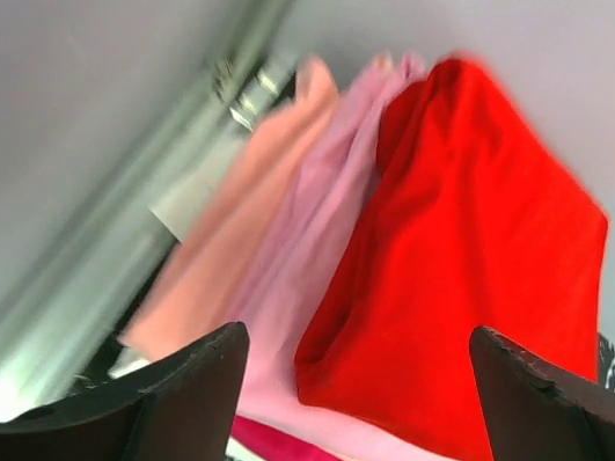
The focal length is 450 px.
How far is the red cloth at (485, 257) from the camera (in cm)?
24.3
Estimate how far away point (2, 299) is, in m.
0.242
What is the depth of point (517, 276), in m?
0.257
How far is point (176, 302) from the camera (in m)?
0.239
